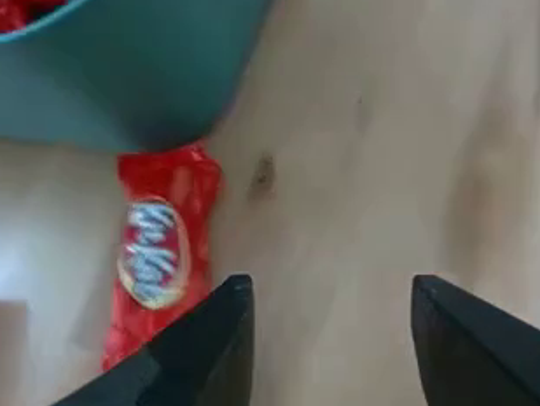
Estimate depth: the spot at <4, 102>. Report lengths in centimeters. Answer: 17.4 cm
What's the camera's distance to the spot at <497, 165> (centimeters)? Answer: 16.7 cm
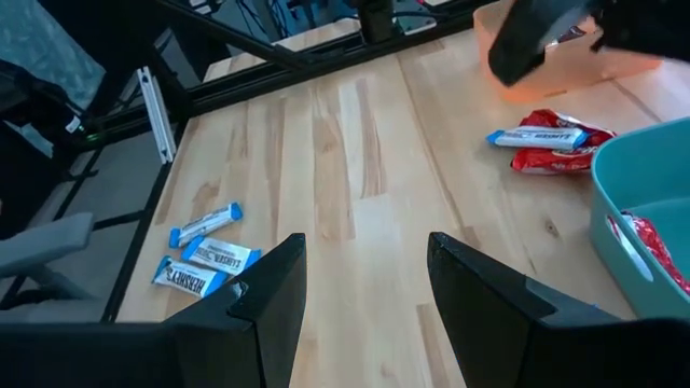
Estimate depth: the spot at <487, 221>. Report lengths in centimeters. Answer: 32.1 cm
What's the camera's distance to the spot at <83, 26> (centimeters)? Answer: 267.4 cm
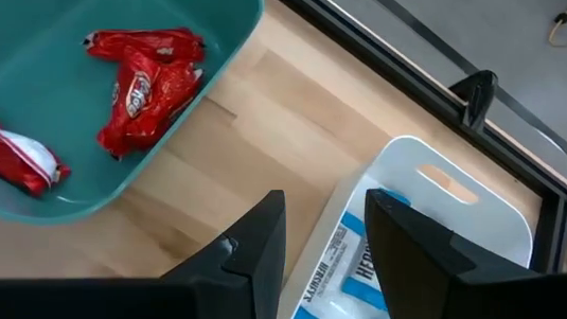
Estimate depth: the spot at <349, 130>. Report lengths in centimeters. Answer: 32.1 cm
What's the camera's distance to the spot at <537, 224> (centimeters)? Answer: 35.7 cm
